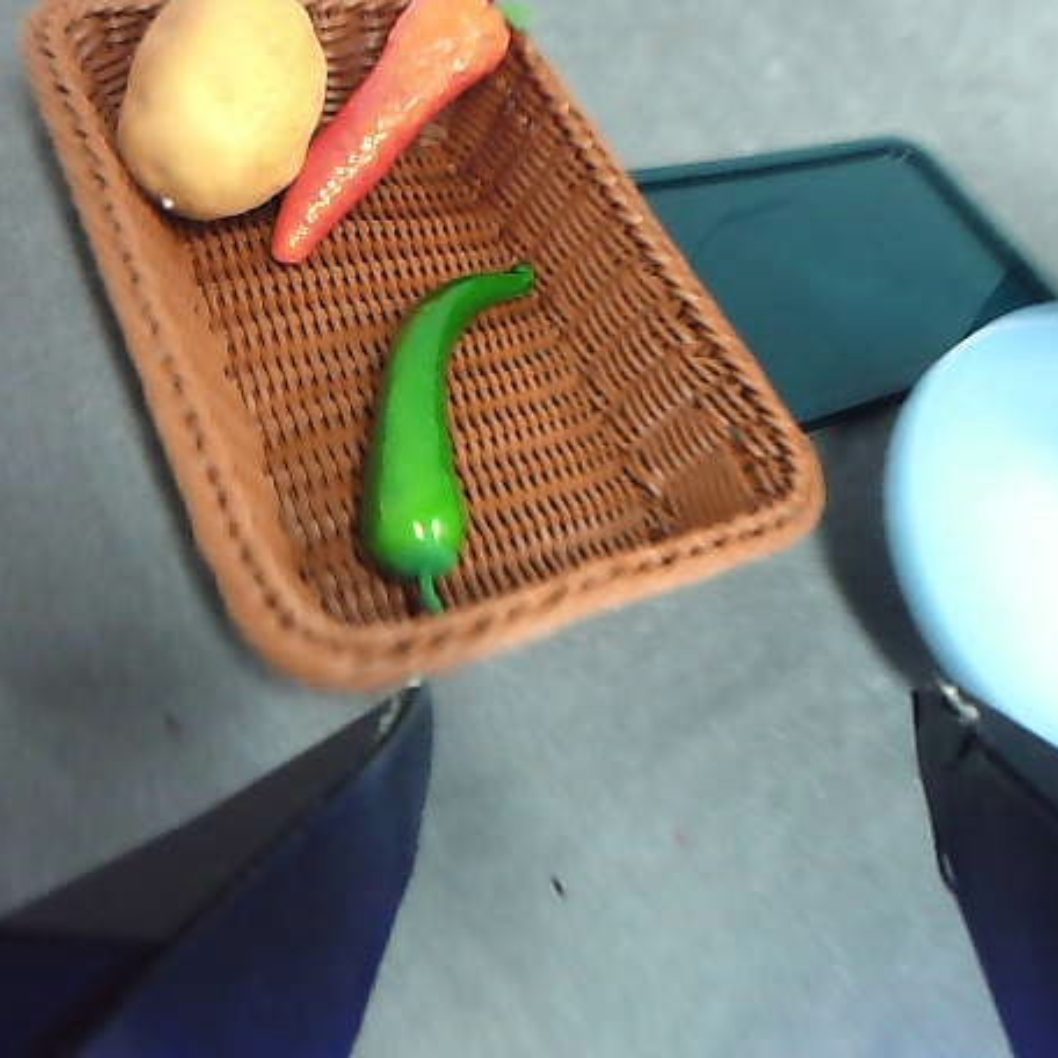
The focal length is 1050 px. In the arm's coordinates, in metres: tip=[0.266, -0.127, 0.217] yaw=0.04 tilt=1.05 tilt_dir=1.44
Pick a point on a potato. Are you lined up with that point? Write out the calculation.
Potato: at (223, 96)
Where the gripper would land if it went straight down: below the image
Offset right in the image ~ -0.127 m
Offset up in the image ~ 0.271 m
Image right, in the arm's axes = (cos(yaw), sin(yaw)) = (cos(0.04), sin(0.04)) = (0.999, 0.040)
Image up, in the arm's axes = (-sin(yaw), cos(yaw)) = (-0.040, 0.999)
Move = offset right * image right + offset up * image up = -0.127 * (0.999, 0.040) + 0.271 * (-0.040, 0.999) = (-0.138, 0.266) m
Target = tip + move = (0.266, -0.127) + (-0.138, 0.266) = (0.128, 0.139) m
Length of the move = sqrt((-0.138)**2 + 0.266**2) = 0.300 m
Lined up (within 0.02 m)? 0.300 >= 0.02, so no
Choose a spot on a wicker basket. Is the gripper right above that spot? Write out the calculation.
Wicker basket: at (708, 409)
Where the gripper would land if it went straight down: below the image
Offset right in the image ~ 0.056 m
Offset up in the image ~ 0.207 m
Image right, in the arm's axes = (cos(yaw), sin(yaw)) = (cos(0.04), sin(0.04)) = (0.999, 0.040)
Image up, in the arm's axes = (-sin(yaw), cos(yaw)) = (-0.040, 0.999)
Move = offset right * image right + offset up * image up = 0.056 * (0.999, 0.040) + 0.207 * (-0.040, 0.999) = (0.048, 0.209) m
Target = tip + move = (0.266, -0.127) + (0.048, 0.209) = (0.314, 0.082) m
Length of the move = sqrt(0.048**2 + 0.209**2) = 0.214 m
Lined up (within 0.02 m)? 0.214 >= 0.02, so no
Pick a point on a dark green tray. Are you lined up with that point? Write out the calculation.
Dark green tray: at (848, 258)
Where the gripper would land if it went straight down: below the image
Offset right in the image ~ 0.147 m
Offset up in the image ~ 0.375 m
Image right, in the arm's axes = (cos(yaw), sin(yaw)) = (cos(0.04), sin(0.04)) = (0.999, 0.040)
Image up, in the arm's axes = (-sin(yaw), cos(yaw)) = (-0.040, 0.999)
Move = offset right * image right + offset up * image up = 0.147 * (0.999, 0.040) + 0.375 * (-0.040, 0.999) = (0.132, 0.381) m
Target = tip + move = (0.266, -0.127) + (0.132, 0.381) = (0.398, 0.254) m
Length of the move = sqrt(0.132**2 + 0.381**2) = 0.403 m
Lined up (within 0.02 m)? 0.403 >= 0.02, so no
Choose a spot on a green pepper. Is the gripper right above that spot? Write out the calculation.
Green pepper: at (418, 441)
Where the gripper would land if it went straight down: below the image
Offset right in the image ~ -0.043 m
Offset up in the image ~ 0.169 m
Image right, in the arm's axes = (cos(yaw), sin(yaw)) = (cos(0.04), sin(0.04)) = (0.999, 0.040)
Image up, in the arm's axes = (-sin(yaw), cos(yaw)) = (-0.040, 0.999)
Move = offset right * image right + offset up * image up = -0.043 * (0.999, 0.040) + 0.169 * (-0.040, 0.999) = (-0.050, 0.167) m
Target = tip + move = (0.266, -0.127) + (-0.050, 0.167) = (0.216, 0.040) m
Length of the move = sqrt((-0.050)**2 + 0.167**2) = 0.174 m
Lined up (within 0.02 m)? 0.174 >= 0.02, so no
